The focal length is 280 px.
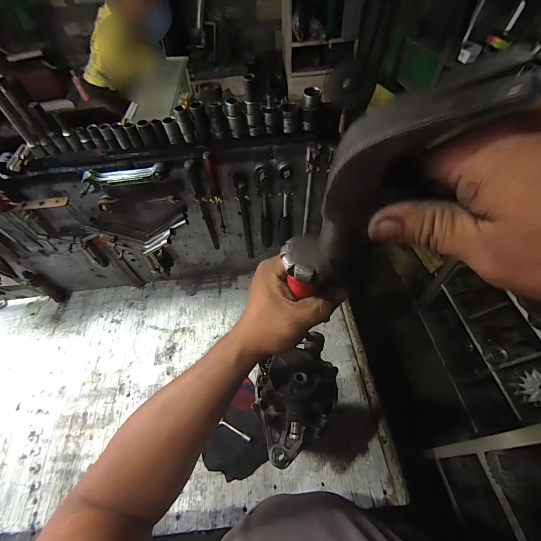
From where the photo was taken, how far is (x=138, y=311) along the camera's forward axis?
798 mm

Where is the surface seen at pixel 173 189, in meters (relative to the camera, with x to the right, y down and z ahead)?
(-0.208, -0.174, 0.595)

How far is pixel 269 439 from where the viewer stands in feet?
1.23

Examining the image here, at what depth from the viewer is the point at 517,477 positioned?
30.81 inches

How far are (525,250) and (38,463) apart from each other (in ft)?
2.84

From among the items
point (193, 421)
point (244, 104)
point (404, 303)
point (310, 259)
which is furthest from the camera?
point (404, 303)

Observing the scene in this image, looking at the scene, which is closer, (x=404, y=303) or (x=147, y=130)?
(x=147, y=130)

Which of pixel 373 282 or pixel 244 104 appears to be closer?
pixel 244 104

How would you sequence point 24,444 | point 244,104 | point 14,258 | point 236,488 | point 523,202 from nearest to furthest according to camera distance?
1. point 523,202
2. point 244,104
3. point 236,488
4. point 24,444
5. point 14,258

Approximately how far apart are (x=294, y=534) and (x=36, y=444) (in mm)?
637

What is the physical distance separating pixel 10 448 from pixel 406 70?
6.614 ft

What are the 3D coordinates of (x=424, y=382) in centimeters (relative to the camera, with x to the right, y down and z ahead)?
(82.3, 59.9, 147.3)

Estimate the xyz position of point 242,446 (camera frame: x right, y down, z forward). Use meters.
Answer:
(-0.058, 0.366, 0.570)

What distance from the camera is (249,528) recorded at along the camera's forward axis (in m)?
0.30

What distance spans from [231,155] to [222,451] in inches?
23.79

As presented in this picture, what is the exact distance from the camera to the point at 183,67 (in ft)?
3.18

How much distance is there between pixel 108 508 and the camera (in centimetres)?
25.8

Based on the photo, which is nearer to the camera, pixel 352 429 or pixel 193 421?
pixel 193 421

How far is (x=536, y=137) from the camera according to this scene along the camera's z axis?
4.01 inches

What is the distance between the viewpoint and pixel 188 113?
18.88 inches

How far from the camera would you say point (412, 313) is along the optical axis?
157.5cm

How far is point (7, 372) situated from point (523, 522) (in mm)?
1485

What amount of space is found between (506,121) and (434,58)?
1.52 m
